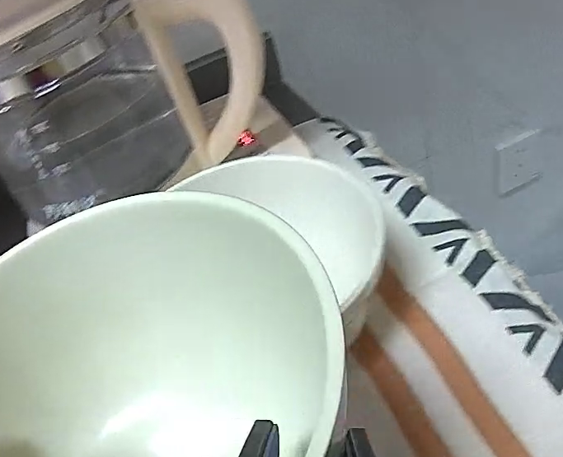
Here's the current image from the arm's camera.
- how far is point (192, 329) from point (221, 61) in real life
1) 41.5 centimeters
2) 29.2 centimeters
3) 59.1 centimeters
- 1)
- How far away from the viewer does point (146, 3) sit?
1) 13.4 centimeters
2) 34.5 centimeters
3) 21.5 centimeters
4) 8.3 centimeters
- 2)
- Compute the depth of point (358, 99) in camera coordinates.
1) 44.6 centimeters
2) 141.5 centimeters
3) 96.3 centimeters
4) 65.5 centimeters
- 4)
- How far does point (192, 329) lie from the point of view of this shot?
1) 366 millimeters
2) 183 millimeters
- 2)
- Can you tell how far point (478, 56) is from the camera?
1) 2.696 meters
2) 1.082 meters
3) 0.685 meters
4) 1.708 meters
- 3)
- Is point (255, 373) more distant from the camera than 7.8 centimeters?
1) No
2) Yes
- 2)
